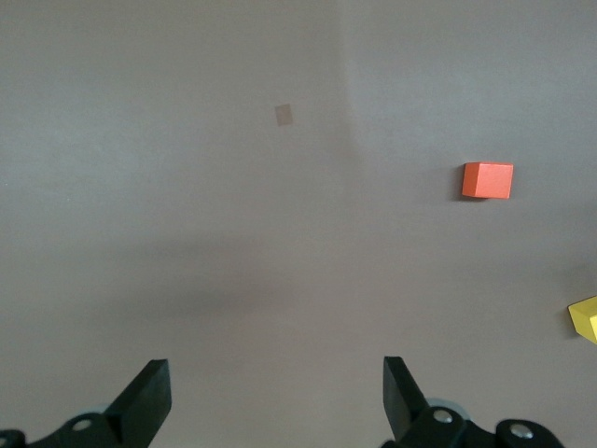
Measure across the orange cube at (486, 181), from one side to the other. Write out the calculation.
Real span: about 5.1 cm
Edges: (486, 198), (488, 161)
Span in pixels = sqrt((488 - 486)^2 + (198 - 161)^2) = 37 px
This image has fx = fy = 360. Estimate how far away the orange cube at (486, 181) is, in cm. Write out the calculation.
Depth = focal length * real span / span in pixels = 360 * 5.1 / 37 = 49.6 cm
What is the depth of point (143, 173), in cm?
56.5
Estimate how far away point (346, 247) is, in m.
0.573
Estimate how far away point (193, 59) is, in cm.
53.6
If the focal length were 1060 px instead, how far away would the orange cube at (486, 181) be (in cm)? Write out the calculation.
Depth = focal length * real span / span in pixels = 1060 * 5.1 / 37 = 146.1 cm
